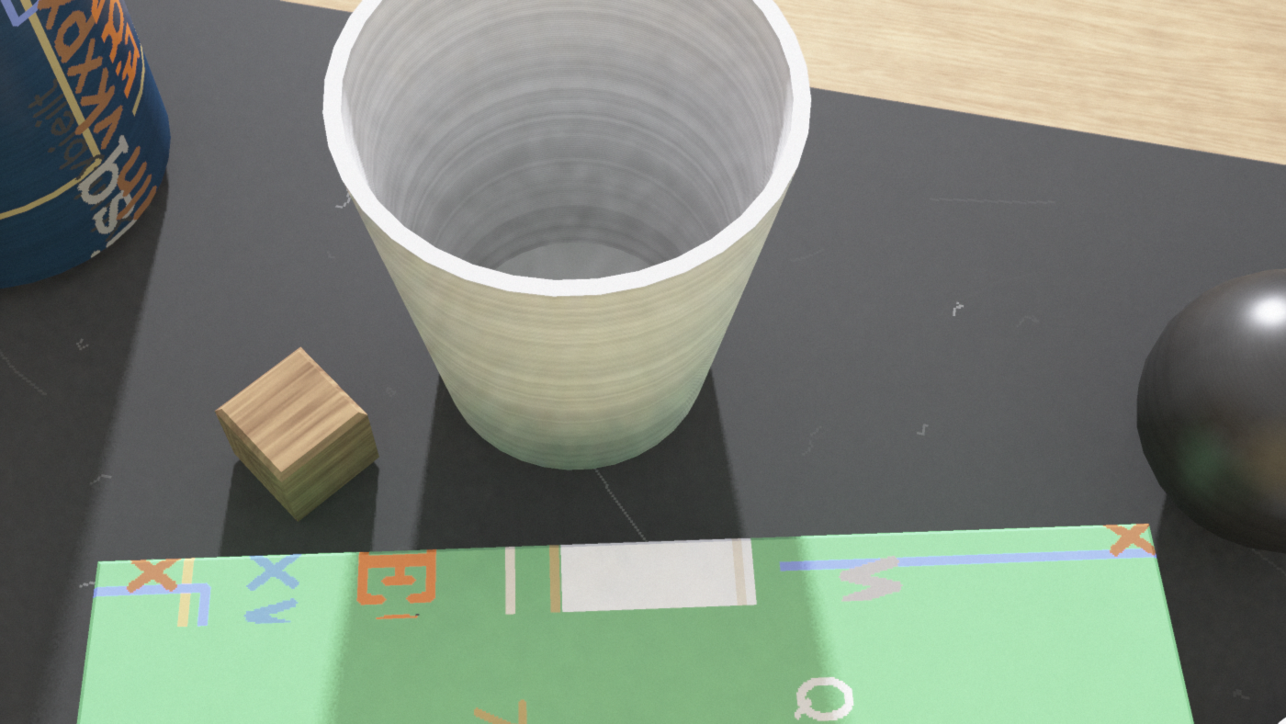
Tell me if the block at x=298, y=433 is nearer to the camera than 200 millimetres. Return a boolean.
false
How far off is the block at x=298, y=433 from the spot at pixel x=263, y=476? I need it in mm.
16 millimetres
Who's closer to the camera, the spot at pixel x=107, y=661 or the cup at x=568, y=195?
the spot at pixel x=107, y=661
Can you see whether the spot at pixel x=523, y=229 or the spot at pixel x=1213, y=362 is farther from the camera?
the spot at pixel x=523, y=229
